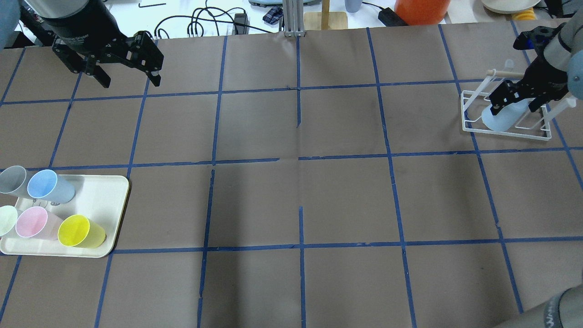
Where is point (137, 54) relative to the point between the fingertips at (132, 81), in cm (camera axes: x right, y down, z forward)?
3.8, -2.7, -5.9
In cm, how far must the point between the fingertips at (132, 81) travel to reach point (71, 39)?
14.2
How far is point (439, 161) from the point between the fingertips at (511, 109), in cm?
20.3
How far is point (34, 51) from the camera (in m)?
1.12
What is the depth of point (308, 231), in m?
0.80
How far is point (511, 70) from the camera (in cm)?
75.9
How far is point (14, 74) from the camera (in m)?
1.08
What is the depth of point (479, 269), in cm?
74.3
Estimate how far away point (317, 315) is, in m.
0.72
